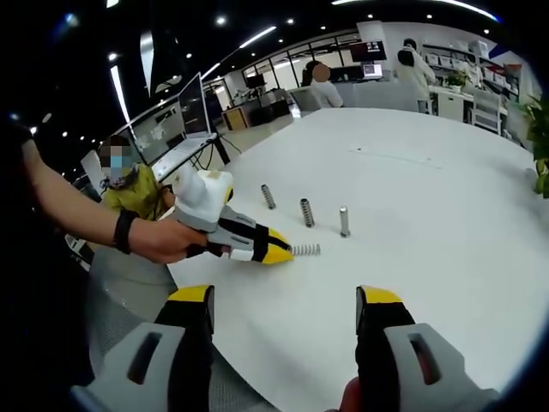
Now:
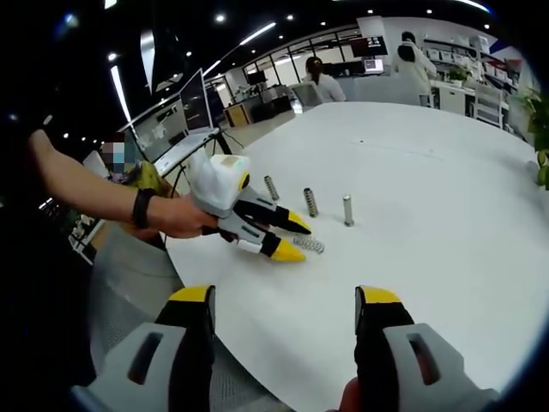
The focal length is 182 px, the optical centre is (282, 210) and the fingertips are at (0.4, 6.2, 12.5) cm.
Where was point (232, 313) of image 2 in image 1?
[227, 321]
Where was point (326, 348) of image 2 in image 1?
[321, 352]
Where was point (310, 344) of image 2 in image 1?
[305, 349]
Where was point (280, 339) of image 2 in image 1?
[276, 345]
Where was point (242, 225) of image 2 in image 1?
[231, 236]
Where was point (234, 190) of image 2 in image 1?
[220, 203]
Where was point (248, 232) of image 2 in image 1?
[238, 241]
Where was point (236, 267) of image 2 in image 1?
[231, 276]
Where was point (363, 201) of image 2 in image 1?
[360, 211]
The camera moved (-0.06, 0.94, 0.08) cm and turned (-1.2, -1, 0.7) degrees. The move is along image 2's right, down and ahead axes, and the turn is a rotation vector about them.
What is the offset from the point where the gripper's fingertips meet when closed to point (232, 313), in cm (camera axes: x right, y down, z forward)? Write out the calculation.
Same point in image 1: (227, 321)
Lens distortion: too large to triangulate
Depth ≈ 22.9 cm
Right of the camera ≈ -7.4 cm
Down from the camera ≈ 15.1 cm
Offset = (right, down, depth) - fingertips = (-7.4, 15.1, 22.9) - (0.4, 6.2, 12.5) = (-7.8, 8.9, 10.4) cm
Is that point where the fingertips would close? no
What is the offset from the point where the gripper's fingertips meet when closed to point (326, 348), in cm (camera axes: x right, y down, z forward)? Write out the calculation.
Same point in image 1: (321, 352)
Lens distortion: too large to triangulate
Depth ≈ 16.1 cm
Right of the camera ≈ 5.1 cm
Down from the camera ≈ 15.8 cm
Offset = (right, down, depth) - fingertips = (5.1, 15.8, 16.1) - (0.4, 6.2, 12.5) = (4.7, 9.6, 3.6) cm
Is that point where the fingertips would close? no
